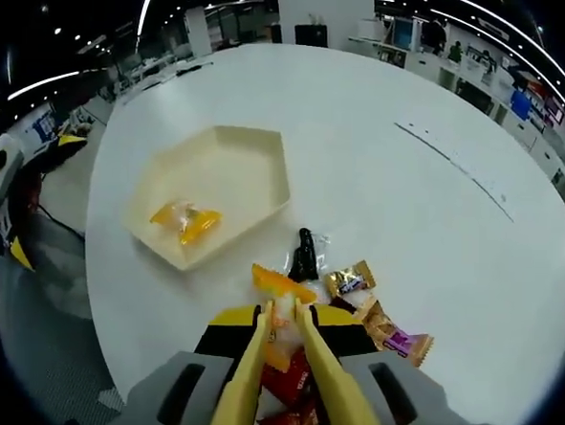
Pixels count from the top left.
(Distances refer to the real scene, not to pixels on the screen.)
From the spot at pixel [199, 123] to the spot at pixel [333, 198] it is 32.1 cm.
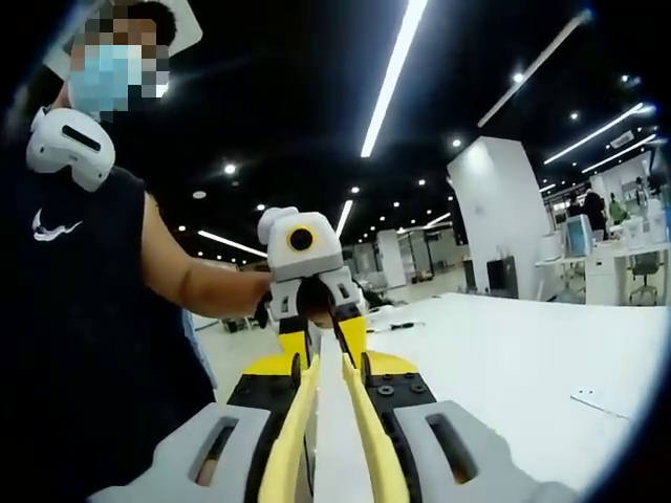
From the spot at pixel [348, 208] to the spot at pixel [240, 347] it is 362.9 cm.
